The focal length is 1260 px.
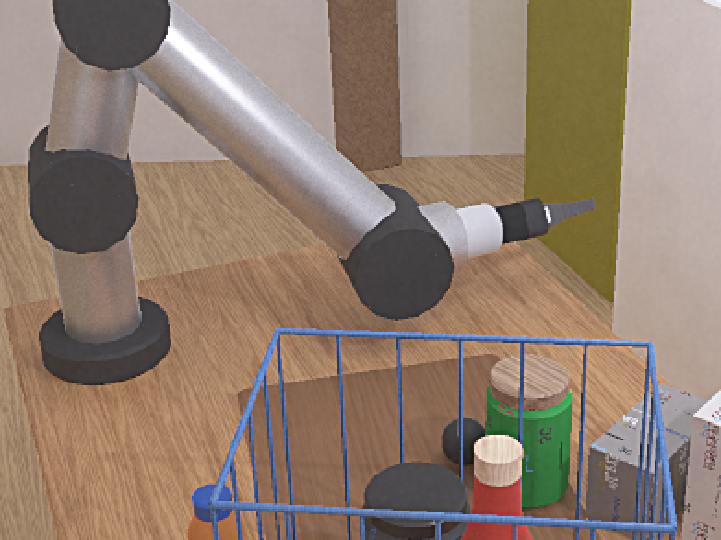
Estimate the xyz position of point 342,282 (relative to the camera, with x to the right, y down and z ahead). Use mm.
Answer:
(-21, 15, 1458)

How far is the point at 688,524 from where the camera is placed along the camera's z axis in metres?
1.032

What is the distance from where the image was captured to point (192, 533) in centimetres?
95.6

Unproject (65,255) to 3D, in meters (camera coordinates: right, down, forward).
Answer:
(-0.291, -0.015, 1.250)

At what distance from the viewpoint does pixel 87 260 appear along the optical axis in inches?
49.15

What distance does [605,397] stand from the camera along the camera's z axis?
1.232 m

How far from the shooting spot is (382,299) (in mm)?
1258

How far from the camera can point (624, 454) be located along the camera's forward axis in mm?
1025

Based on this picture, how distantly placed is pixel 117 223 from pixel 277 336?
33.6 cm

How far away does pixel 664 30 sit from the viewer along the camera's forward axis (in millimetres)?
1509

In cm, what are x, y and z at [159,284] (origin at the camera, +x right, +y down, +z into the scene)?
(-23.4, 1.7, 147.2)

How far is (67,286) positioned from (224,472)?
0.525m

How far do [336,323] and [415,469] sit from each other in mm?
446

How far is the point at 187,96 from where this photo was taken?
1.181 m

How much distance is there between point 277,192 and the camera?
1.234 metres
